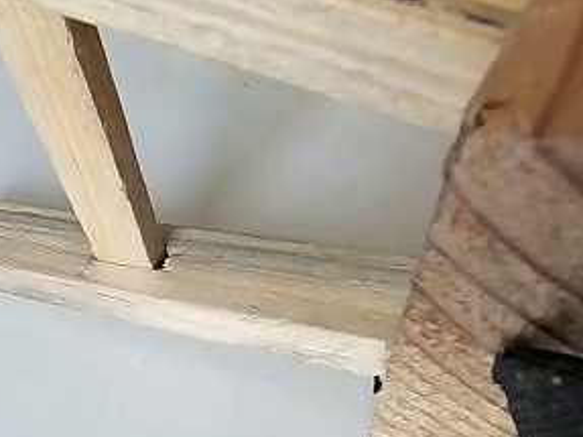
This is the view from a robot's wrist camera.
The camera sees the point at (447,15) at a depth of 0.103 metres.
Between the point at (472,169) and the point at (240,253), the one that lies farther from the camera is the point at (240,253).
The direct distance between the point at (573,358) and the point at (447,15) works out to 0.053 metres.
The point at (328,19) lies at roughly 0.105 metres from the camera.
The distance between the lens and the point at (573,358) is 0.095 metres.
